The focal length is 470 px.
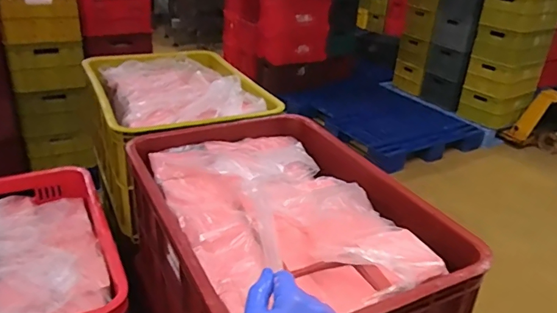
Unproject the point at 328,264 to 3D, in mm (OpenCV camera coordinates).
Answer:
(65, 139, 609)

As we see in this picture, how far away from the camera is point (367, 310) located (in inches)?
19.48

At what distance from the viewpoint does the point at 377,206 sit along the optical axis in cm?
74.3

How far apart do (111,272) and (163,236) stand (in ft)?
0.755

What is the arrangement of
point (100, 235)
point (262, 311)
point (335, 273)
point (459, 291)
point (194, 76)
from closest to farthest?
point (262, 311)
point (459, 291)
point (335, 273)
point (100, 235)
point (194, 76)

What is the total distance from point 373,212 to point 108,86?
2.685ft

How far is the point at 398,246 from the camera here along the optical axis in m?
0.604

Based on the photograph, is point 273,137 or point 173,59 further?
point 173,59

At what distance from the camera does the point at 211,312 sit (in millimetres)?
479

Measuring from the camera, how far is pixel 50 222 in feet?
3.583

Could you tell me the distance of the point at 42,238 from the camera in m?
1.000

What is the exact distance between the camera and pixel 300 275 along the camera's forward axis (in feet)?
1.986

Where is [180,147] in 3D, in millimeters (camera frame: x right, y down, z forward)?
(-182, -18, 882)

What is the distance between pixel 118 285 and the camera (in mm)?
827

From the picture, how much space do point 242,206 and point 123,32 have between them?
7.630 feet

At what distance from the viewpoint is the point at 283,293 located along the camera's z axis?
0.442 metres

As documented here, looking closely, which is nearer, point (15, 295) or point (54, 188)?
point (15, 295)

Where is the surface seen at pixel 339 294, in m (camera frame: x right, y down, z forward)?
(0.078, 0.177, 0.606)

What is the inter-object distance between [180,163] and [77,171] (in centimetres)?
51.5

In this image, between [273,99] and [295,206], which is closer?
[295,206]

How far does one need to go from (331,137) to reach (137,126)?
0.383 meters

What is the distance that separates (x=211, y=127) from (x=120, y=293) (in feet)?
1.128

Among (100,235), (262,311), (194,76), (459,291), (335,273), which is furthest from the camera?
(194,76)
